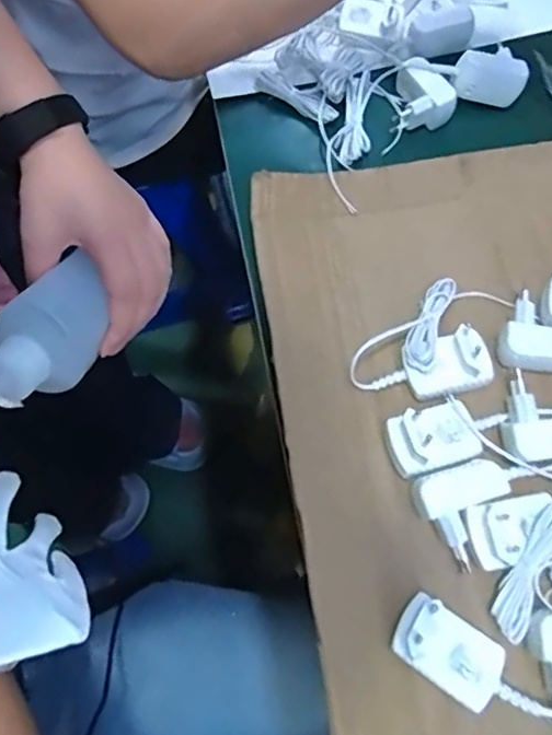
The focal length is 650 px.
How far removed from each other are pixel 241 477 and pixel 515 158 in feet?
2.687

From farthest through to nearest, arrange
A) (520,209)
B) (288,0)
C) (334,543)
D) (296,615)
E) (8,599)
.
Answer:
1. (296,615)
2. (520,209)
3. (334,543)
4. (288,0)
5. (8,599)

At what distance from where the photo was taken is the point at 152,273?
1.371 feet

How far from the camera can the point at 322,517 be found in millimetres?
476

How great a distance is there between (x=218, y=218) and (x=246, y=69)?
1.896ft

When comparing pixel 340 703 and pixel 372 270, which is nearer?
pixel 340 703

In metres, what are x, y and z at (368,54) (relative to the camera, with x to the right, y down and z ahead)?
(0.088, -0.297, 0.569)

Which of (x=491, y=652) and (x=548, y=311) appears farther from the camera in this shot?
(x=548, y=311)

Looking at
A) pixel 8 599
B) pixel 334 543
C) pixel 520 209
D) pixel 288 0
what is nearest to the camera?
pixel 8 599

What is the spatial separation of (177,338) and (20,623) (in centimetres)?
92.1

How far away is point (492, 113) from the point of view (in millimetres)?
549

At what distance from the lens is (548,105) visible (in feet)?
1.788

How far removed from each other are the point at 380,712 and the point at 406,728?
0.80 inches

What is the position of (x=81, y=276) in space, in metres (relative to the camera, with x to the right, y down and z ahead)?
(-0.123, -0.059, 0.403)

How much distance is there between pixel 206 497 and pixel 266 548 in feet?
0.443

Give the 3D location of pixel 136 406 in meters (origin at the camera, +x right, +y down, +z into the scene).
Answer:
(-0.238, 0.058, 1.126)

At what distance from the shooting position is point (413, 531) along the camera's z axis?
0.485m

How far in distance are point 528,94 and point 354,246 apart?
213 mm

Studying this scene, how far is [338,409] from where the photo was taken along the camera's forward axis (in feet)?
1.661

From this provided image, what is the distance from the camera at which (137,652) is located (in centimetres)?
65.3

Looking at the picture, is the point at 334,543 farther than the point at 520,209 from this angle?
No

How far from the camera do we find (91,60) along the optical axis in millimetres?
625

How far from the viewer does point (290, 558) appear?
1157mm
